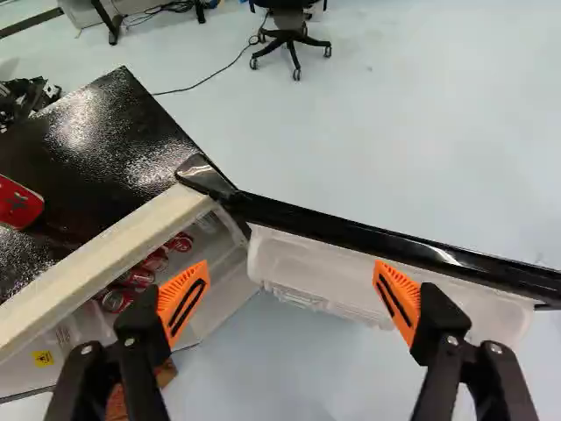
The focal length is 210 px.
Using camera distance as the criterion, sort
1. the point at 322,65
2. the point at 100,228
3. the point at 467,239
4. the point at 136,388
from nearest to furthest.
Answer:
the point at 136,388
the point at 100,228
the point at 467,239
the point at 322,65

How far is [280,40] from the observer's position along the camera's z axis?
1.612 m

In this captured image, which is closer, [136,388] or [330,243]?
[136,388]

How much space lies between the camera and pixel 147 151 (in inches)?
12.55

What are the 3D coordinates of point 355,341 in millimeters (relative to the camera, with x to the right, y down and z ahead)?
(285, 522, 892)

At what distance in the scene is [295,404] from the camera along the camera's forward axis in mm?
808

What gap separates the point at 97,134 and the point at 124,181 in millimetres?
125

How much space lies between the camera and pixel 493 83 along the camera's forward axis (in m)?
1.534

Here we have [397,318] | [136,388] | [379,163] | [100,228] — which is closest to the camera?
[136,388]

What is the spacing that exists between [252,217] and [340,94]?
1.604 meters

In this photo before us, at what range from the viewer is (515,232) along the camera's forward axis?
1079 millimetres

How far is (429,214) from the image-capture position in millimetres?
1132

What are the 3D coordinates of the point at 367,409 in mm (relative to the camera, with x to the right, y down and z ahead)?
(305, 732, 794)

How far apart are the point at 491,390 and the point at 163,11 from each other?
3.357 m

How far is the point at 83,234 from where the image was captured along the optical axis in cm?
26.9

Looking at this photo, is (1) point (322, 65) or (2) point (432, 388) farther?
(1) point (322, 65)

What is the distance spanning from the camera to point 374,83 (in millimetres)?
1561

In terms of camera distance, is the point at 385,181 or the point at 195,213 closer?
the point at 195,213

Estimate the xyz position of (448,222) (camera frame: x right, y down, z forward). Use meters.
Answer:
(0.853, 0.013, 1.112)

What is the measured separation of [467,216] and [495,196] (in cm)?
24.0

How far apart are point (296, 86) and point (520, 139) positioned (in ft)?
5.107

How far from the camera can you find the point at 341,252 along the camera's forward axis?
0.280m

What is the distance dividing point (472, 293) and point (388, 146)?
126.2cm
